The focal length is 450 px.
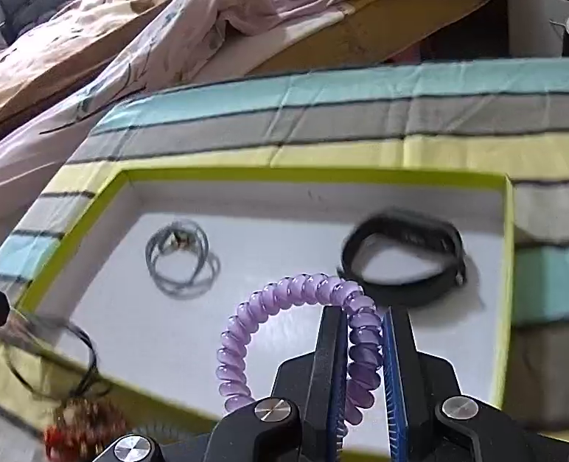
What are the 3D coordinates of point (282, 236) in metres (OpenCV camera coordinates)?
(-0.001, 0.003, 0.278)

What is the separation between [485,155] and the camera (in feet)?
0.906

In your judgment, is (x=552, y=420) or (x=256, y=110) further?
(x=256, y=110)

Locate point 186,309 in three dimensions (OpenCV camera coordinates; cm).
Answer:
(-5.9, 4.6, 26.1)

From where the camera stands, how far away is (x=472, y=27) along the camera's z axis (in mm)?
1248

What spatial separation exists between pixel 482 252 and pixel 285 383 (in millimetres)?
168

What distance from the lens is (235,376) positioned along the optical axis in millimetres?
130

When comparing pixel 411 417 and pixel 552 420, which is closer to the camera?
pixel 411 417

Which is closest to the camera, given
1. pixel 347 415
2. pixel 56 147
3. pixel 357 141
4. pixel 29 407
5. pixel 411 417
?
pixel 411 417

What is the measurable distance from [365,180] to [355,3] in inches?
31.40

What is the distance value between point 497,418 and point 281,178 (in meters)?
0.224

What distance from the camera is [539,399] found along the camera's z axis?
0.164 metres

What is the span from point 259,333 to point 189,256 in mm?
83

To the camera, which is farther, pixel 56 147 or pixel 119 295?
pixel 56 147

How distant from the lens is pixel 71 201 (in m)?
0.391

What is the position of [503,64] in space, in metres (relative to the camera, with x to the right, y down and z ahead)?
(0.183, -0.142, 0.333)

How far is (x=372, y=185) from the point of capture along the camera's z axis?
257 millimetres

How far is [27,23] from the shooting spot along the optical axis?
2085 millimetres

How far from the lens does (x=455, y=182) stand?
0.232 metres

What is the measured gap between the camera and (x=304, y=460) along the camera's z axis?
2.79 inches

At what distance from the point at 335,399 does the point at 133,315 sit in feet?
0.705

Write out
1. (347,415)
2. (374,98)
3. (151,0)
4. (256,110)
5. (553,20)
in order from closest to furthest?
(347,415), (374,98), (256,110), (553,20), (151,0)

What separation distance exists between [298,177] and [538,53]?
3.958 ft
